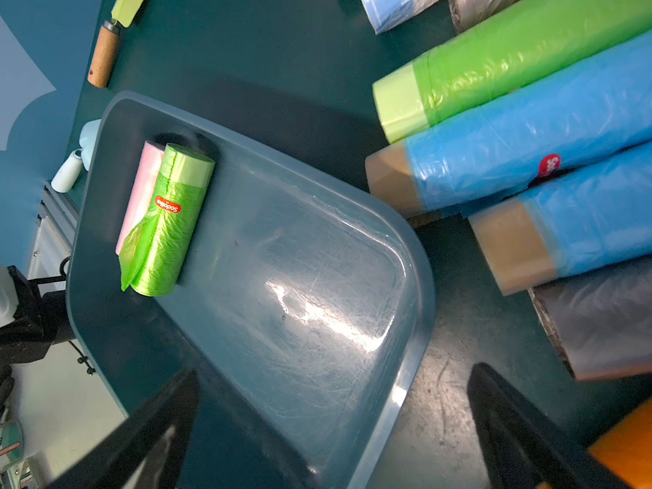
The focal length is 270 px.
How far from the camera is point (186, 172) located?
25.9 cm

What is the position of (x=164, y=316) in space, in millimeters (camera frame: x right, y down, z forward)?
(-197, 80, 333)

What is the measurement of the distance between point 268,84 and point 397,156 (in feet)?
0.555

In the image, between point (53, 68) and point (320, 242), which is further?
point (53, 68)

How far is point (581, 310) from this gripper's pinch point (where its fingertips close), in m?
0.120

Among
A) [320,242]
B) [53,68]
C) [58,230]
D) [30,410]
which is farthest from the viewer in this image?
[30,410]

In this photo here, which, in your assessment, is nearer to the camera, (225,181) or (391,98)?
(391,98)

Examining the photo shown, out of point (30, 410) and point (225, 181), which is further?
point (30, 410)

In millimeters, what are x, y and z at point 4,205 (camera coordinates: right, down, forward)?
(-605, -68, 499)

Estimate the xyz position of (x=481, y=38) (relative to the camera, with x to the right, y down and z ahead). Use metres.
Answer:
(0.085, -0.105, 0.147)

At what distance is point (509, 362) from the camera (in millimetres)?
177

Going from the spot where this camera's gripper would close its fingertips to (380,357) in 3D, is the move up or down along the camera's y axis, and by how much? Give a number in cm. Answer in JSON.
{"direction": "down", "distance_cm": 3.2}

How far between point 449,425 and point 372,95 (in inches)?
9.09

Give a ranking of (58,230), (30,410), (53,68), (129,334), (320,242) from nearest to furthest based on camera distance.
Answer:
(320,242), (129,334), (53,68), (58,230), (30,410)

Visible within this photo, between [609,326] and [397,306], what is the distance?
0.108m

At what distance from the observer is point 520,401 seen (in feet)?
0.259

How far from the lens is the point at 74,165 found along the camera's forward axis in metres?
0.422

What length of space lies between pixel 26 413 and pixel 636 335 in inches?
35.15

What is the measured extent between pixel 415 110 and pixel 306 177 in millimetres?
77

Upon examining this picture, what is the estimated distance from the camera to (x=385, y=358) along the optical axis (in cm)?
21.0

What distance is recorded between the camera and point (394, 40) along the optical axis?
0.205 metres

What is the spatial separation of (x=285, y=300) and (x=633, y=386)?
0.736ft

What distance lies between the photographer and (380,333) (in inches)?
8.31

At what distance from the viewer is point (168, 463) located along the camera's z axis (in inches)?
3.24

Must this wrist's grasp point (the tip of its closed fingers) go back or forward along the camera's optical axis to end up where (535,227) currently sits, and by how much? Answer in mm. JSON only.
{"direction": "forward", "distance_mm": 39}

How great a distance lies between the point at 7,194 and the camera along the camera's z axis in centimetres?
49.0

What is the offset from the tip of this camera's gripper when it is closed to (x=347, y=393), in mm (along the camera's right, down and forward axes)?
(14, 63, 128)
